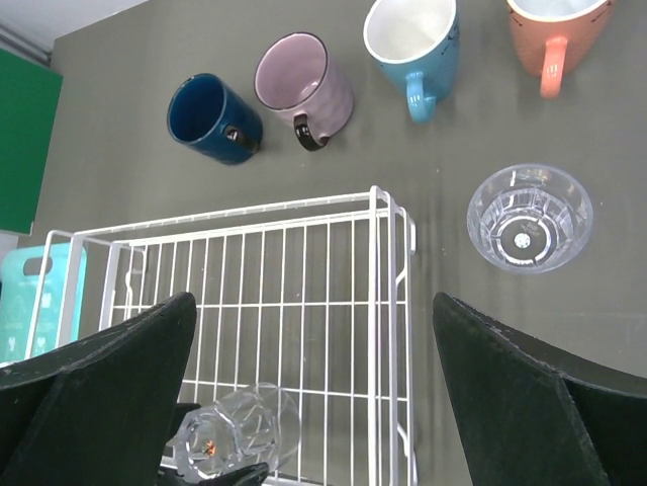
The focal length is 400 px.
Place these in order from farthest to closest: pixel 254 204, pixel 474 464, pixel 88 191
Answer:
pixel 88 191 > pixel 254 204 > pixel 474 464

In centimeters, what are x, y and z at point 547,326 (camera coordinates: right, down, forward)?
(19.8, 7.1, 34.6)

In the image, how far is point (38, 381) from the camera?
0.224ft

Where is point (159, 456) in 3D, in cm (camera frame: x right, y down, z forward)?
(-4.8, 6.1, 11.4)

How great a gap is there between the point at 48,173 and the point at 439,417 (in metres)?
0.77

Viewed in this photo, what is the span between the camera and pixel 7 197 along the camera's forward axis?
68.1cm

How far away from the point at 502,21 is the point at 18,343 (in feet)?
2.78

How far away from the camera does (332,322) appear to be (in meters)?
0.43

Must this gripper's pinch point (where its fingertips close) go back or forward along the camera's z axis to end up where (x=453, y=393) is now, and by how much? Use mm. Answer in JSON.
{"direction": "back", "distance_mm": 22}

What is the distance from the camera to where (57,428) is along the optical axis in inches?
2.74

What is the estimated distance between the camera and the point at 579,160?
0.36 metres

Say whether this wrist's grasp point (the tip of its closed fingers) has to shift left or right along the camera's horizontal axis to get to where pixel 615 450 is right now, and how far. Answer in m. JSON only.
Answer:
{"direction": "right", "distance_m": 0.048}

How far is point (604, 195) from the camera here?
34.6cm

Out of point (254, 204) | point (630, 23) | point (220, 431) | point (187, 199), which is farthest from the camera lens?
point (187, 199)

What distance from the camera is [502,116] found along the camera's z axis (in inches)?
15.60

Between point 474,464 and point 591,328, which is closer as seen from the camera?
point 474,464

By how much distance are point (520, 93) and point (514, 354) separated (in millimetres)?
384

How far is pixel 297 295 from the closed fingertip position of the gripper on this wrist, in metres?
0.31

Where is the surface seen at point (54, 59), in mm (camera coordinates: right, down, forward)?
(-542, -376, 787)

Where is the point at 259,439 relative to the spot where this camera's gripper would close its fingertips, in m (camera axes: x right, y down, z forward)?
(-0.050, 0.143, 0.183)

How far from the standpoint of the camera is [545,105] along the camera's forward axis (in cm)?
38.1

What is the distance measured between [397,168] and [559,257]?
0.593 ft

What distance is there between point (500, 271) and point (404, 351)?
0.394 feet

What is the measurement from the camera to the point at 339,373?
1.371ft

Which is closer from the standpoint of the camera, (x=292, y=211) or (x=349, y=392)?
(x=349, y=392)

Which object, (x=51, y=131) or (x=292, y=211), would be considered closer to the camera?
(x=292, y=211)

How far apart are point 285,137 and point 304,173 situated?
0.06m
